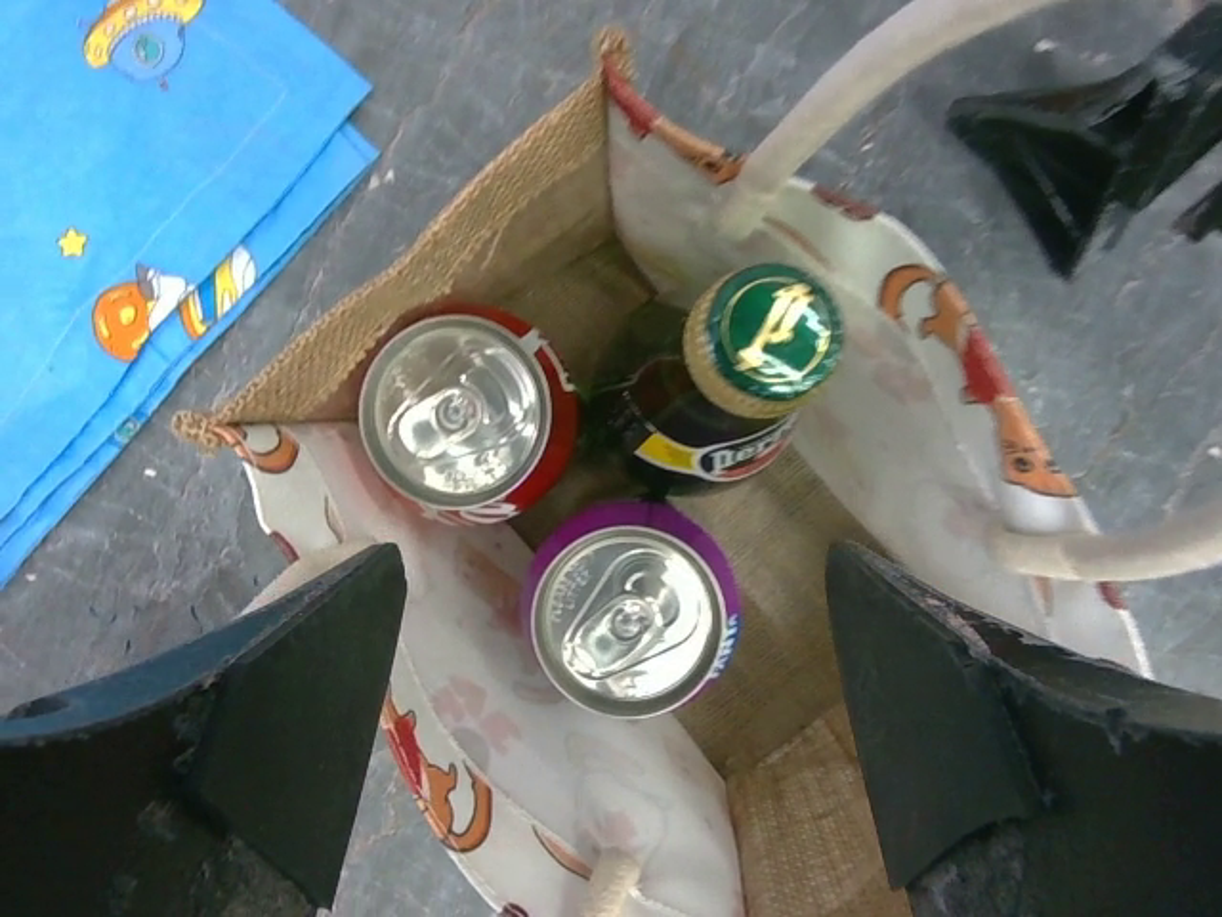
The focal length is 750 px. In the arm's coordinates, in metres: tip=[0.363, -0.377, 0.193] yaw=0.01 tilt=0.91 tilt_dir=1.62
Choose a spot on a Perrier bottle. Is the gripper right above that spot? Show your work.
Perrier bottle: pixel (701, 386)
Going straight down, the gripper lands at: (624, 532)
Gap right in the picture ≈ 0.018 m
Gap up in the picture ≈ 0.033 m
Picture right, in the arm's axes = (cos(yaw), sin(yaw)) = (cos(0.01), sin(0.01)) = (1.000, 0.010)
Picture up, in the arm's axes = (-sin(yaw), cos(yaw)) = (-0.010, 1.000)
Move = gap right · picture right + gap up · picture up = 0.018 · (1.000, 0.010) + 0.033 · (-0.010, 1.000) = (0.018, 0.033) m
Goal = tip + move = (0.363, -0.377) + (0.018, 0.033) = (0.381, -0.344) m
Distance to move = √(0.018² + 0.033²) = 0.038 m
Lined up (within 0.02 m)? 0.038 ≥ 0.02, so no
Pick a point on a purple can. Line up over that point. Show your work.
Purple can: pixel (631, 597)
Going straight down, the gripper lands at: (624, 532)
Gap right in the picture ≈ 0.002 m
Gap up in the picture ≈ -0.017 m
Picture right, in the arm's axes = (cos(yaw), sin(yaw)) = (cos(0.01), sin(0.01)) = (1.000, 0.010)
Picture up, in the arm's axes = (-sin(yaw), cos(yaw)) = (-0.010, 1.000)
Move = gap right · picture right + gap up · picture up = 0.002 · (1.000, 0.010) + (-0.017) · (-0.010, 1.000) = (0.002, -0.017) m
Goal = tip + move = (0.363, -0.377) + (0.002, -0.017) = (0.365, -0.394) m
Distance to move = √(0.002² + (-0.017)²) = 0.017 m
Lined up to begin with (within 0.02 m)? 0.017 < 0.02, so yes
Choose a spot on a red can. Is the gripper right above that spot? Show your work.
Red can: pixel (468, 400)
Going straight down, the gripper lands at: (624, 532)
Gap right in the picture ≈ -0.043 m
Gap up in the picture ≈ 0.037 m
Picture right, in the arm's axes = (cos(yaw), sin(yaw)) = (cos(0.01), sin(0.01)) = (1.000, 0.010)
Picture up, in the arm's axes = (-sin(yaw), cos(yaw)) = (-0.010, 1.000)
Move = gap right · picture right + gap up · picture up = -0.043 · (1.000, 0.010) + 0.037 · (-0.010, 1.000) = (-0.043, 0.037) m
Goal = tip + move = (0.363, -0.377) + (-0.043, 0.037) = (0.320, -0.340) m
Distance to move = √((-0.043)² + 0.037²) = 0.057 m
Lined up (within 0.02 m)? 0.057 ≥ 0.02, so no
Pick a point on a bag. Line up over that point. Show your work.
Bag: pixel (566, 810)
Going straight down, the gripper lands at: (624, 532)
Gap right in the picture ≈ -0.018 m
Gap up in the picture ≈ -0.080 m
Picture right, in the arm's axes = (cos(yaw), sin(yaw)) = (cos(0.01), sin(0.01)) = (1.000, 0.010)
Picture up, in the arm's axes = (-sin(yaw), cos(yaw)) = (-0.010, 1.000)
Move = gap right · picture right + gap up · picture up = -0.018 · (1.000, 0.010) + (-0.080) · (-0.010, 1.000) = (-0.017, -0.080) m
Goal = tip + move = (0.363, -0.377) + (-0.017, -0.080) = (0.346, -0.457) m
Distance to move = √((-0.017)² + (-0.080)²) = 0.082 m
Lined up to begin with (within 0.02 m)? 0.082 ≥ 0.02, so no
